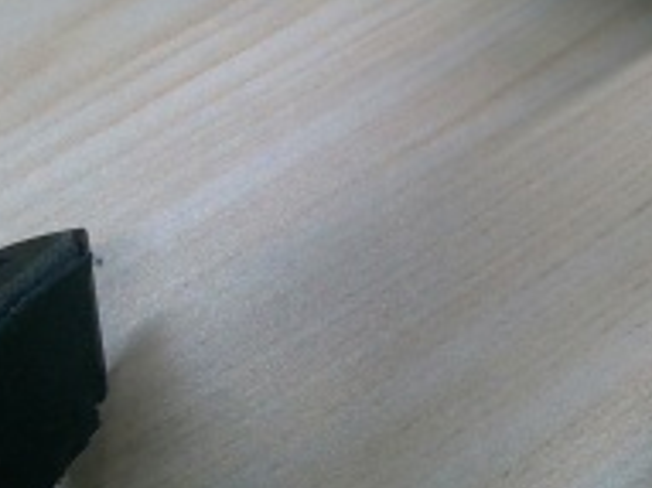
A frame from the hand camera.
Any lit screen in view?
no
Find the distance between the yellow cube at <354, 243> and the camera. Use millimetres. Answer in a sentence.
There isn't a yellow cube in this view.
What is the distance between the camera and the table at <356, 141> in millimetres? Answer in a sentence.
The camera is 119 mm from the table at <356, 141>.
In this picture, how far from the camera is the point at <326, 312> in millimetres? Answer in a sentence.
It's about 108 mm away.
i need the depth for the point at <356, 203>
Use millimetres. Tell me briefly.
Somewhere near 115 mm.
